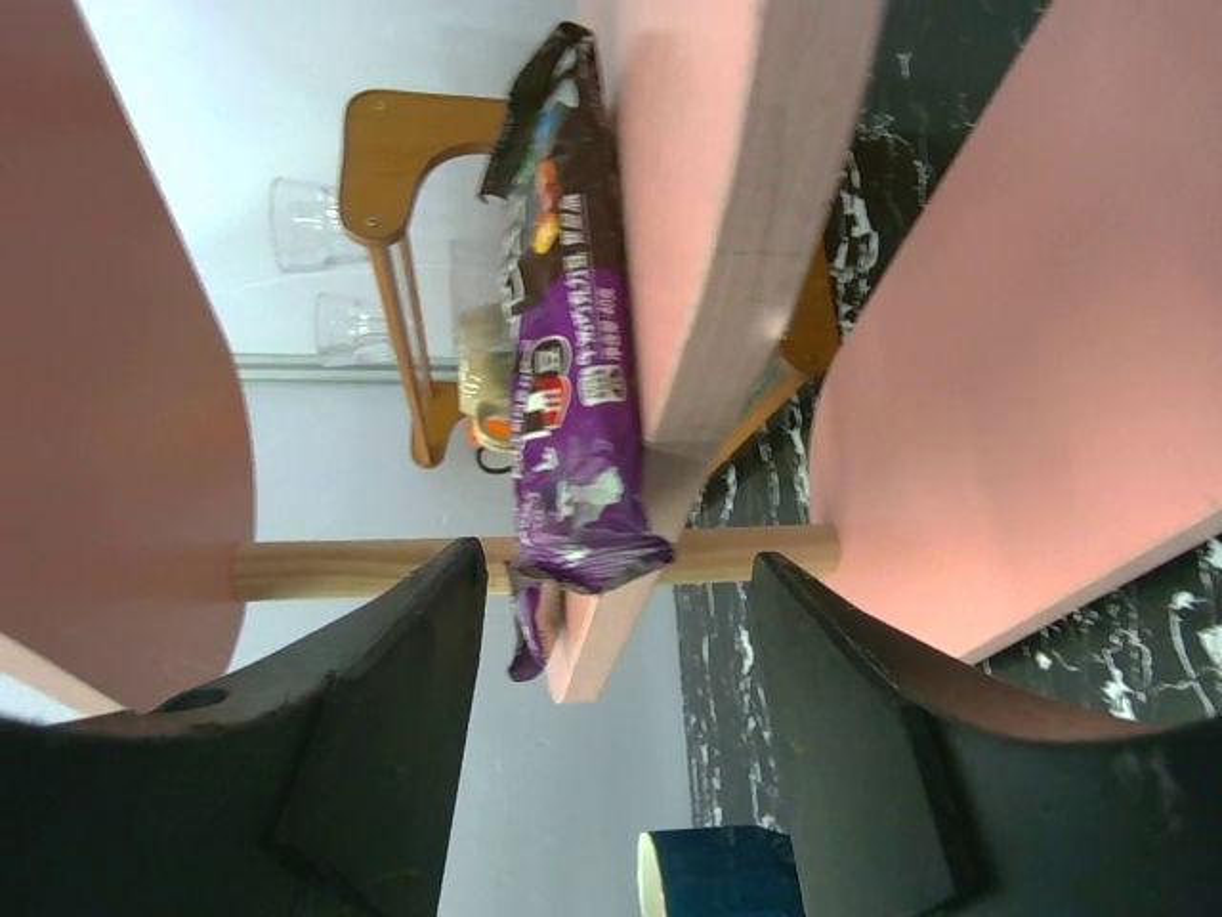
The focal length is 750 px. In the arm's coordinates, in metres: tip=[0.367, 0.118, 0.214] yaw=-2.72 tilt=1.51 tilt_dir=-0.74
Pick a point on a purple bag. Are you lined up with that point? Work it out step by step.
Purple bag: at (569, 421)
Spot straight below the gripper: (609, 564)
Gap right in the image ≈ 0.008 m, ignoring height (the point only appears left of the landing spot because of the viewpoint)
Gap up in the image ≈ 0.026 m
Image right, in the arm's axes = (cos(yaw), sin(yaw)) = (cos(-2.72), sin(-2.72)) = (-0.912, -0.409)
Image up, in the arm's axes = (-sin(yaw), cos(yaw)) = (0.409, -0.912)
Move = gap right × image right + gap up × image up = 0.008 × (-0.912, -0.409) + 0.026 × (0.409, -0.912) = (0.003, -0.027) m
Goal = tip + move = (0.367, 0.118) + (0.003, -0.027) = (0.370, 0.091) m
Length of the move = √(0.003² + (-0.027)²) = 0.027 m
Lined up (within 0.02 m)? 0.027 ≥ 0.02, so no
